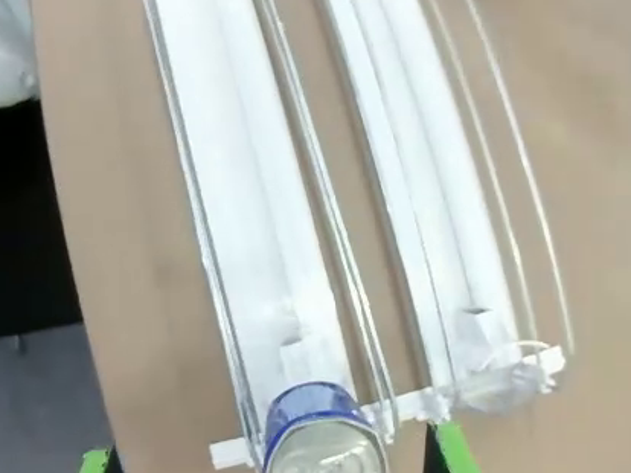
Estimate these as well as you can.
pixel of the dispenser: (265, 254)
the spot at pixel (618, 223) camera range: 37.6 cm.
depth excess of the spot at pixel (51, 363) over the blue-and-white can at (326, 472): 94.6 cm.
